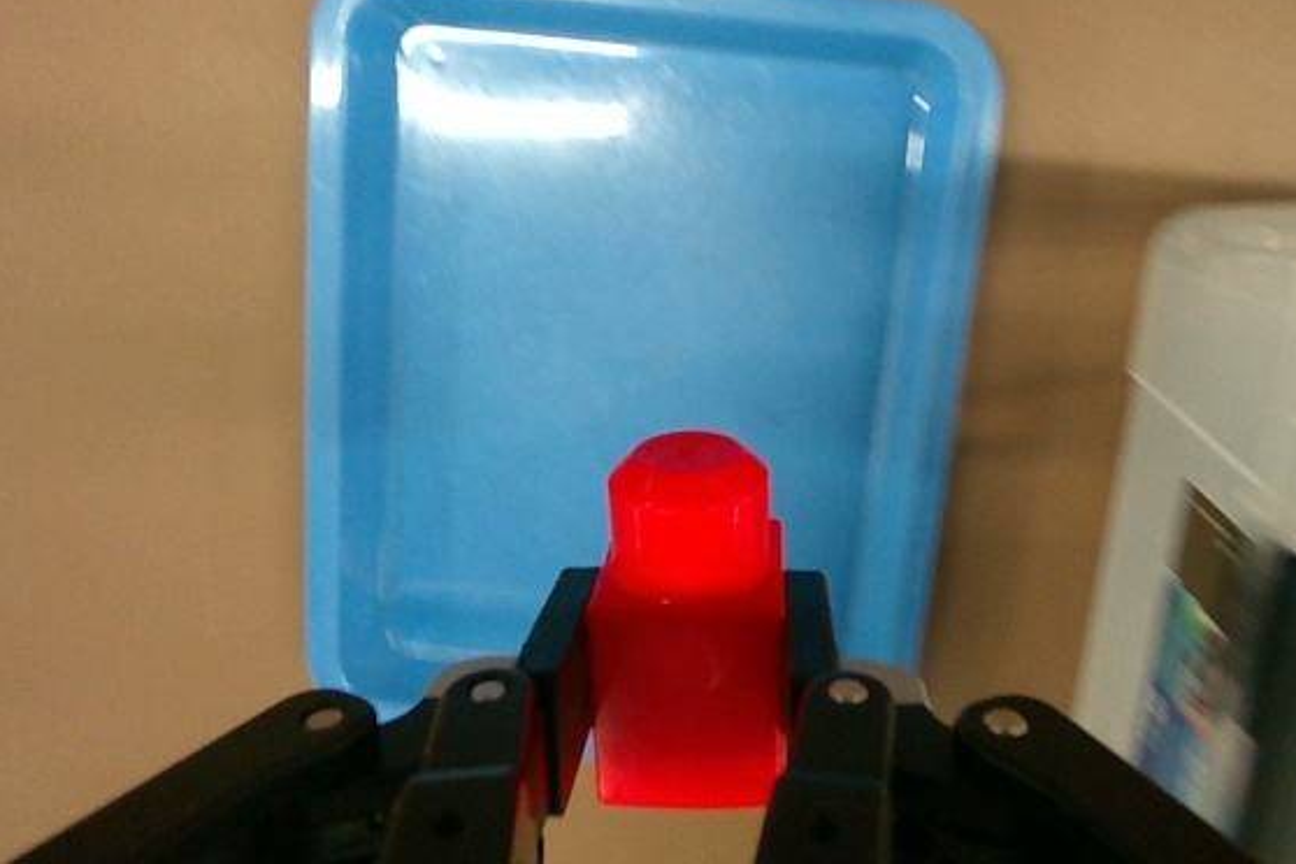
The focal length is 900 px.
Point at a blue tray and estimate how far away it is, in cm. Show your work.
Location: (623, 207)
Edges: (309, 329), (961, 347)
Span in the image = sqrt((961 - 309)^2 + (347 - 329)^2) = 652 px
True span ≈ 26.7 cm
Depth = focal length * true span / span in the image = 900 * 26.7 / 652 = 36.9 cm
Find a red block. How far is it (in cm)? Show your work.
Location: (688, 595)
Edges: (683, 433), (689, 806)
Span in the image = sqrt((689 - 683)^2 + (806 - 433)^2) = 373 px
True span ≈ 6.0 cm
Depth = focal length * true span / span in the image = 900 * 6.0 / 373 = 14.5 cm
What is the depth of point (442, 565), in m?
0.412
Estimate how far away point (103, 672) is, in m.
0.425
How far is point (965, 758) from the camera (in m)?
0.108
